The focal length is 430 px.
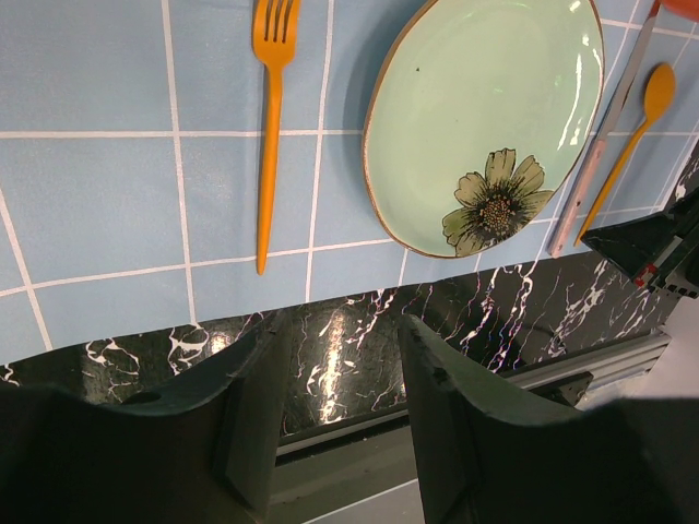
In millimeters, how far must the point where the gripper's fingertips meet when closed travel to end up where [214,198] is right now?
142

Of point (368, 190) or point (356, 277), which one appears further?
point (356, 277)

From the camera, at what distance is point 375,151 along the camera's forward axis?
0.26m

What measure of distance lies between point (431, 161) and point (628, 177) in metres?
0.26

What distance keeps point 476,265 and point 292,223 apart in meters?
0.19

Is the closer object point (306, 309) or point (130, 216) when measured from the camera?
point (130, 216)

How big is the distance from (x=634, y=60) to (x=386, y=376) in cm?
34.7

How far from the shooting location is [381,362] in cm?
40.7

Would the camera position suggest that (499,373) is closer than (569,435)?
No

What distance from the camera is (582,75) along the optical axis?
30.5 cm

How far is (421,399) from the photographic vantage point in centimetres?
11.3

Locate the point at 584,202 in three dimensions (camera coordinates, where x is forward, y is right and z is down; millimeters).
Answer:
(413, 229, -62)

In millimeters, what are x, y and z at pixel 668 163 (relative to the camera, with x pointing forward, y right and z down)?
(444, 335, -109)

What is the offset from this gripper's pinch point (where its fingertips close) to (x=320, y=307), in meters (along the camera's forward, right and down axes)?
(0.185, -0.022, 0.013)

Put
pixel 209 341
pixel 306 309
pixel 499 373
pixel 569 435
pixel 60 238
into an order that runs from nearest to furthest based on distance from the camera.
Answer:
pixel 569 435 → pixel 60 238 → pixel 209 341 → pixel 306 309 → pixel 499 373

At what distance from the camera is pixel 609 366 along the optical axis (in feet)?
2.20

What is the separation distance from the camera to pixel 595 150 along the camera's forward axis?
1.221 feet

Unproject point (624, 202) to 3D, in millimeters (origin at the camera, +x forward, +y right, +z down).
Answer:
(446, 289, -67)

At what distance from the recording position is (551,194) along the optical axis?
34.9 cm

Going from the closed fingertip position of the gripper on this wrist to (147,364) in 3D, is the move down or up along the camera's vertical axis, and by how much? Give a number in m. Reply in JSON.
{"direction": "down", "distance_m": 0.048}

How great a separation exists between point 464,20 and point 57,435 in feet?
0.93

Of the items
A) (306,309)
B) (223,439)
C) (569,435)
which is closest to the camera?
(569,435)

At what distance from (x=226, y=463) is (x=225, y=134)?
7.82 inches

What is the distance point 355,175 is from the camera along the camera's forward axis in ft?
0.94

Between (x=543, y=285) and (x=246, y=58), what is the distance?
15.01 inches

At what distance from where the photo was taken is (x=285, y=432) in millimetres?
399

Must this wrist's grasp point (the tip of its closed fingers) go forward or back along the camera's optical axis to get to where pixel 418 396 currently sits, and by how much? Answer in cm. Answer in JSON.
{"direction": "back", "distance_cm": 3.3}
